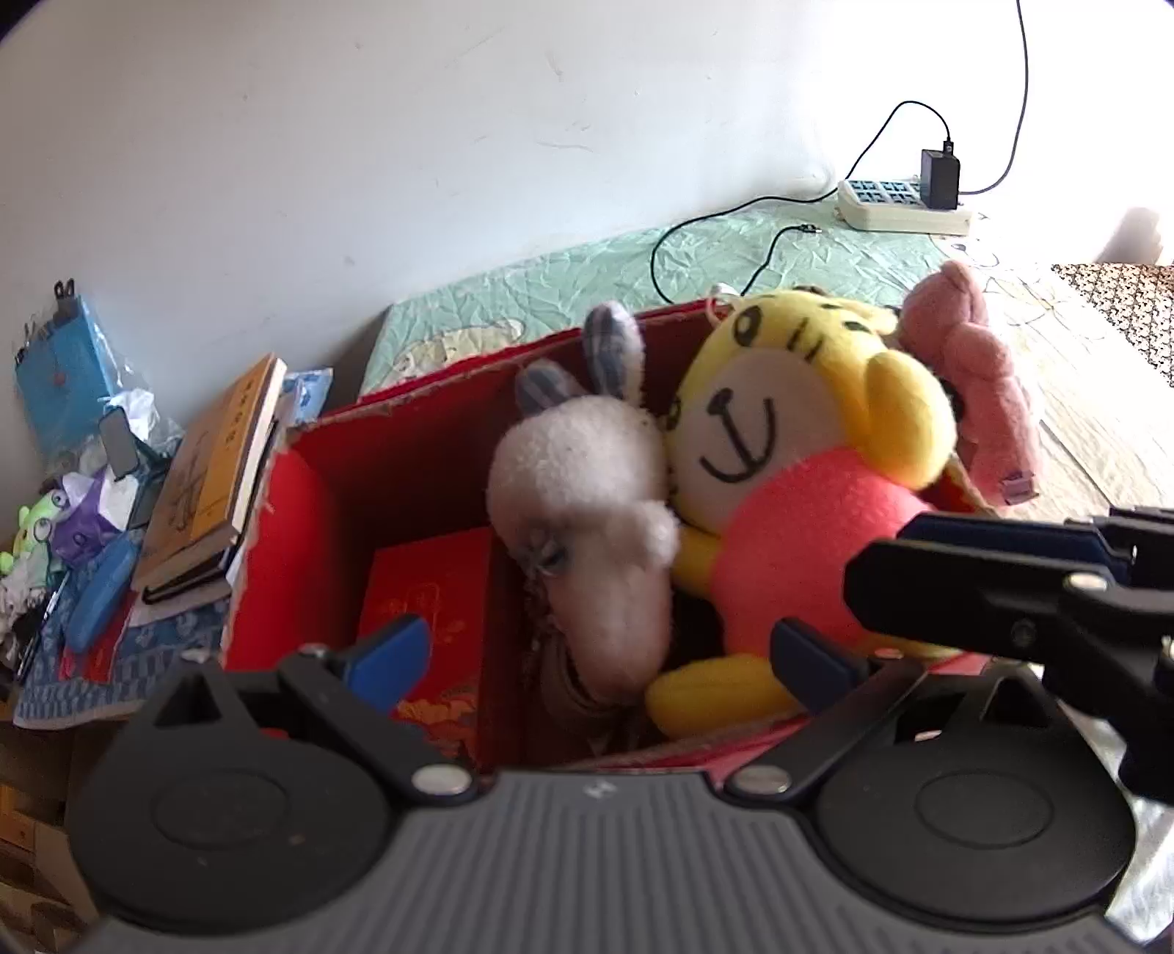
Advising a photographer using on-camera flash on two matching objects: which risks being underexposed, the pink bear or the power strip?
The power strip
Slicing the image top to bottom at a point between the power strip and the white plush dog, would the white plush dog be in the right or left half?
Left
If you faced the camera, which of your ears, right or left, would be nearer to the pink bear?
Left
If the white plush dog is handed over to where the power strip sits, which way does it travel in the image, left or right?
Right
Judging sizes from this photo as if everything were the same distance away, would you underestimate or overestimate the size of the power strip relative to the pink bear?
Underestimate
